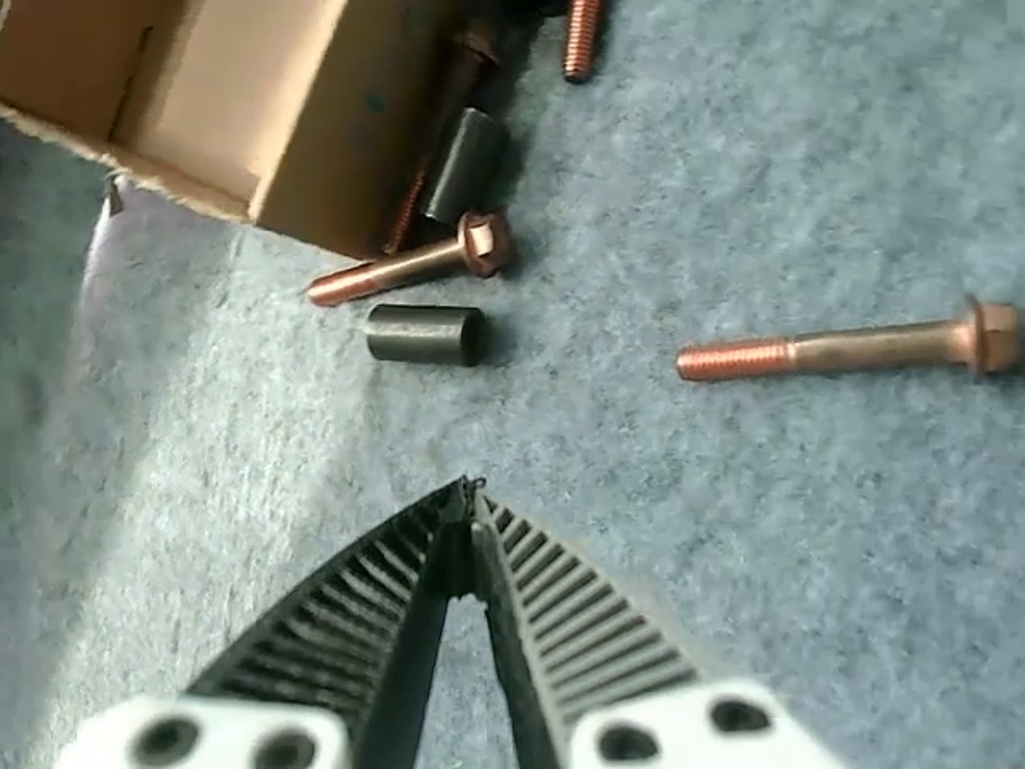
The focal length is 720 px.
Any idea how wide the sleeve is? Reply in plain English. The sleeve measures 17 mm across.
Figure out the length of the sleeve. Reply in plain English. In real life, the sleeve is about 38 mm long.
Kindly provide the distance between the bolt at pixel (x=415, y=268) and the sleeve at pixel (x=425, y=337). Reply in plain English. Measured point to point, the bolt and the sleeve are 25 mm apart.
